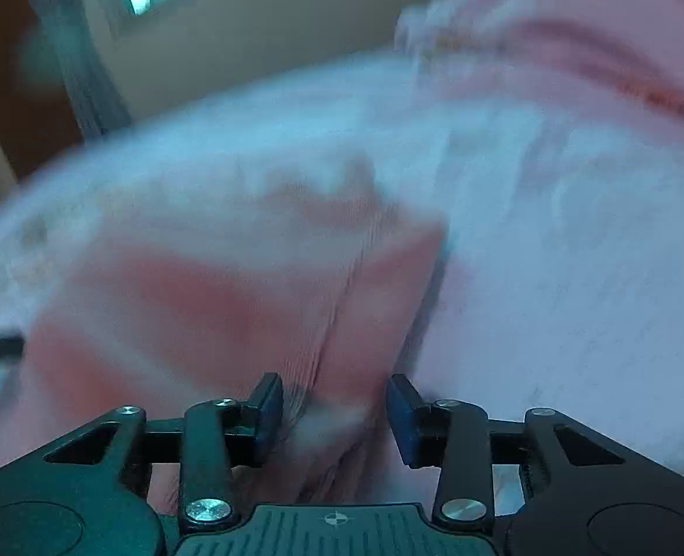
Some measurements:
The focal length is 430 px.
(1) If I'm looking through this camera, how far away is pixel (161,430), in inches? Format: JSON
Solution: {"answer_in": 3.3}
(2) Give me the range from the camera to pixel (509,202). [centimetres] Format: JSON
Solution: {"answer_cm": 24.4}
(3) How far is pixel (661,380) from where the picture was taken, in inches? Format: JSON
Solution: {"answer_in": 5.1}
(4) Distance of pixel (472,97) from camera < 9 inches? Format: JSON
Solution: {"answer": false}
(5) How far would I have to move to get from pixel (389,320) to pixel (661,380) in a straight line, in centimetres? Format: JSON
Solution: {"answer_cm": 11.2}
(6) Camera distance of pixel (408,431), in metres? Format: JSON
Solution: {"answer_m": 0.097}
